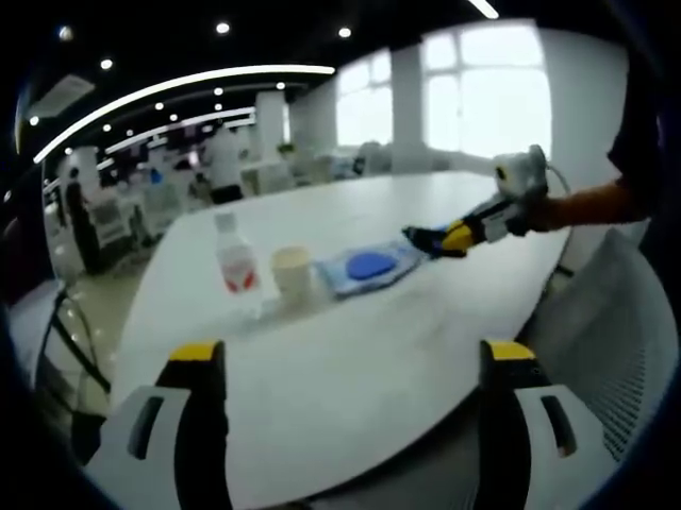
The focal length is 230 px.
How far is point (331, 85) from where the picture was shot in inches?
167.04

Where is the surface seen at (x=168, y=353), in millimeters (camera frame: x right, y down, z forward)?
(-282, 163, 241)

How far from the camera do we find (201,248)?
0.57 meters

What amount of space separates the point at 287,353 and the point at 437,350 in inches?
7.99

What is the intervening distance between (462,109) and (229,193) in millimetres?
3080

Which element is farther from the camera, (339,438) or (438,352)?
(438,352)

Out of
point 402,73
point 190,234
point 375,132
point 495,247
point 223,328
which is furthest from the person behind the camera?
point 375,132

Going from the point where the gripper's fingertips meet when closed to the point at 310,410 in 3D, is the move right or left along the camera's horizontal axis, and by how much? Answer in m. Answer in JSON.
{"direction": "left", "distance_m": 0.039}

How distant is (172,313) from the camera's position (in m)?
0.32

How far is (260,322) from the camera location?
0.33 meters

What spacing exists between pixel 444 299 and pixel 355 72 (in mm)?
4806

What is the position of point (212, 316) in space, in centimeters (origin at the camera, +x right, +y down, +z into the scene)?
(-23.7, 11.6, 33.0)

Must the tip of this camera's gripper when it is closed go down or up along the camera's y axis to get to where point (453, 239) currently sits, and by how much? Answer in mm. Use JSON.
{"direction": "up", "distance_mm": 63}

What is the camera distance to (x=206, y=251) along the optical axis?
1.813ft

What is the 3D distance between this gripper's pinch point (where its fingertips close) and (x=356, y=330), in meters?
0.20

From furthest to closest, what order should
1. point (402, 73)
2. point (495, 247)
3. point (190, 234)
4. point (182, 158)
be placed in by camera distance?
point (402, 73), point (182, 158), point (190, 234), point (495, 247)

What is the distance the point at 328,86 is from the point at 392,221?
5.28 metres

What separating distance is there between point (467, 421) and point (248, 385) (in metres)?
0.26

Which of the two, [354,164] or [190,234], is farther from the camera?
[354,164]

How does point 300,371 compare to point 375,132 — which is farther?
point 375,132

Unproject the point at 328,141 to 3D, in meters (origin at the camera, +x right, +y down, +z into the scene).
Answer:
(-0.485, -2.577, 4.983)

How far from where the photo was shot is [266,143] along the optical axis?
4982 millimetres

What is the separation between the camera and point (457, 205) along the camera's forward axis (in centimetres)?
87.0

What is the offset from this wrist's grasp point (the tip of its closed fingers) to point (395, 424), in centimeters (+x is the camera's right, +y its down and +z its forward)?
(5.2, 13.3, 5.6)

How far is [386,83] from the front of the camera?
9.979 ft

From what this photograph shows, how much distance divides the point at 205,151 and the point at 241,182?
2.105ft

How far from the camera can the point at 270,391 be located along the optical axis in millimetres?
219
